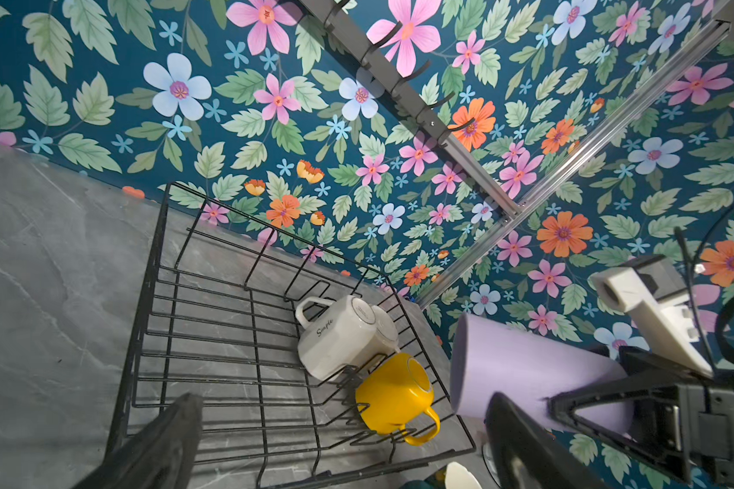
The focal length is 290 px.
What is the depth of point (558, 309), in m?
0.73
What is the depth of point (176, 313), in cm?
38.7
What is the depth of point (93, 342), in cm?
30.6
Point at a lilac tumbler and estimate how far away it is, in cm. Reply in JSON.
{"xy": [510, 361], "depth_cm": 24.1}
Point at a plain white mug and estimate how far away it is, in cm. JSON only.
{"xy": [351, 332], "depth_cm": 39.7}
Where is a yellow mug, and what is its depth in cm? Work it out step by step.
Location: (394, 395)
Endpoints: (369, 428), (431, 384)
Size in pixels = √((431 - 369)² + (428 - 384)²) = 76 px
Physical size ≈ 11.0 cm
Depth = focal length · physical size / size in pixels = 290 · 11.0 / 76 = 42.0 cm
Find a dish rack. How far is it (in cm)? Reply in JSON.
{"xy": [288, 438], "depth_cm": 37.2}
